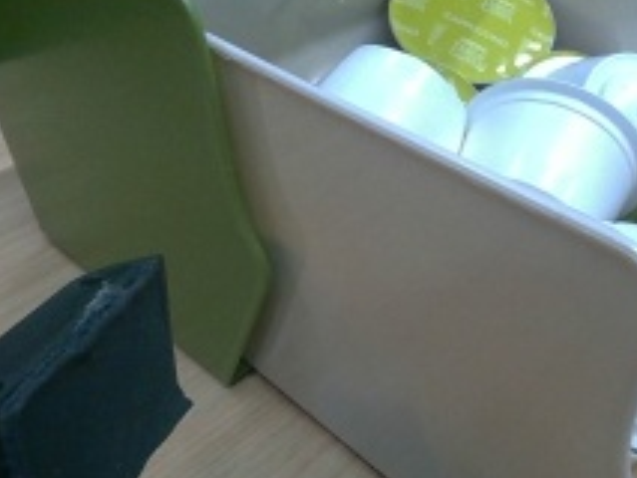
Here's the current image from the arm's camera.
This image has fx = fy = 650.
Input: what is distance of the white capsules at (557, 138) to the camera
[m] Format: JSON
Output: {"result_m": 0.149}
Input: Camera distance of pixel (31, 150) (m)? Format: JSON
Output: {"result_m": 0.233}
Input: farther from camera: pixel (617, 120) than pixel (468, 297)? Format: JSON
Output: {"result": true}
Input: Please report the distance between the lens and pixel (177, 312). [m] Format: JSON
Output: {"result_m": 0.205}
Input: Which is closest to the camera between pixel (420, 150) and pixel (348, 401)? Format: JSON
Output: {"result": "pixel (420, 150)"}
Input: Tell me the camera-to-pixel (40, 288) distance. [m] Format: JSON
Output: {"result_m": 0.254}
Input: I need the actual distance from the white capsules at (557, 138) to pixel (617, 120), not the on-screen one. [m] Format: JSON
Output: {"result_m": 0.017}
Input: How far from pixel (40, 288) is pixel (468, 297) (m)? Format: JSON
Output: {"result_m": 0.191}
